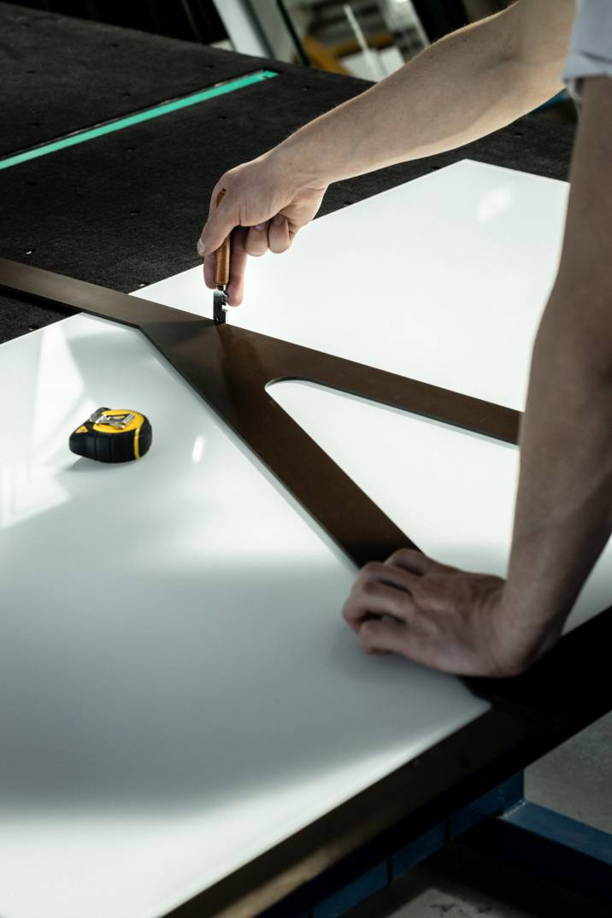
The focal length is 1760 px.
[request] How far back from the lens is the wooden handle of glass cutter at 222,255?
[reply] About 176.3 centimeters
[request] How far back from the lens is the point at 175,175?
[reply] About 215.5 centimeters
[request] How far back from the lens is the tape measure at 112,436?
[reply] About 152.6 centimeters
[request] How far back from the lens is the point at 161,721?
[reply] About 128.3 centimeters
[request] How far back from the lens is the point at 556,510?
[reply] About 124.0 centimeters
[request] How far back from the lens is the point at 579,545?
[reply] About 124.8 centimeters
